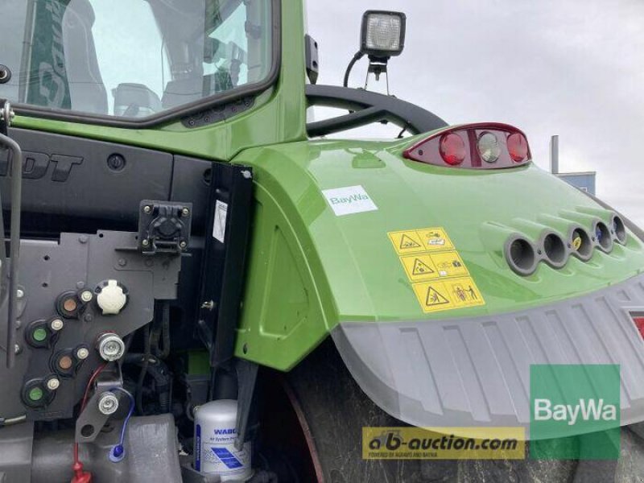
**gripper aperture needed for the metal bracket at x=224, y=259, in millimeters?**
109 mm.

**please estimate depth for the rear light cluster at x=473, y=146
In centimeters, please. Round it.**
239 cm.

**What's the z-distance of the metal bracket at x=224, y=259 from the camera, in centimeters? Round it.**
232 cm.

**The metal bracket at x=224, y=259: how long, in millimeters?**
522 mm.

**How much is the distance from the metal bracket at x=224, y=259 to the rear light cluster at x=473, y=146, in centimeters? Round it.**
73 cm.

